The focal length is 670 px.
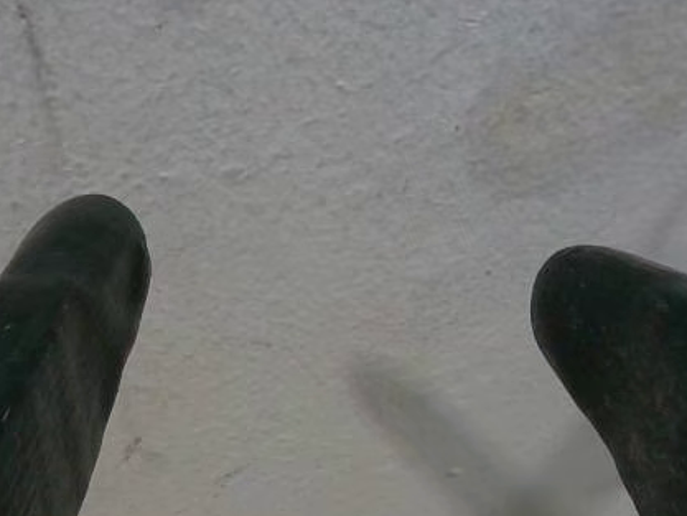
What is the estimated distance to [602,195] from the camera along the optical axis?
0.570 ft

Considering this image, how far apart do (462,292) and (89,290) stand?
122 mm

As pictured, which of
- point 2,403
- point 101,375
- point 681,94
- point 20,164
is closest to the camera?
point 2,403

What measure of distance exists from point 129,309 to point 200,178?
54mm

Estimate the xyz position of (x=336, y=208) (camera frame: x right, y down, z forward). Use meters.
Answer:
(-0.002, -0.012, 0.156)

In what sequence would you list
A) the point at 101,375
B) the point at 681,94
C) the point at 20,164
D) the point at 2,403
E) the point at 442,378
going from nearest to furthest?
the point at 2,403
the point at 101,375
the point at 20,164
the point at 681,94
the point at 442,378

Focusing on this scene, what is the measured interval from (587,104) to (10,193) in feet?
0.421

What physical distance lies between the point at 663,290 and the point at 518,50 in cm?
7.8

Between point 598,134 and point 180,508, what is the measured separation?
160 mm

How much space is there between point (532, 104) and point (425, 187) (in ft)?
0.100

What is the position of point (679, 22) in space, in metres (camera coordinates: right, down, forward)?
(0.074, -0.052, 0.149)

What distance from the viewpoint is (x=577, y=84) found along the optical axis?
0.152 m

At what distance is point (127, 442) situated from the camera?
0.601ft

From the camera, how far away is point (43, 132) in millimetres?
126

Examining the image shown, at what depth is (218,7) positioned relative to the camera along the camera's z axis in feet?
0.396

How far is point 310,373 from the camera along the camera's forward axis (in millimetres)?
187

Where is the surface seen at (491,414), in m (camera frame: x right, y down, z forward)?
(0.046, 0.049, 0.218)

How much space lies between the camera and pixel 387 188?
15.7 centimetres

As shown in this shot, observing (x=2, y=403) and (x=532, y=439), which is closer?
(x=2, y=403)

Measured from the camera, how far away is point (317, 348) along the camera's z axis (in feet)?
0.598

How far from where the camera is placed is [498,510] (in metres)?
0.251

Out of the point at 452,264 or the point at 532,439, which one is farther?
the point at 532,439

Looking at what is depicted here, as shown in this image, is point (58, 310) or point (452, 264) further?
point (452, 264)
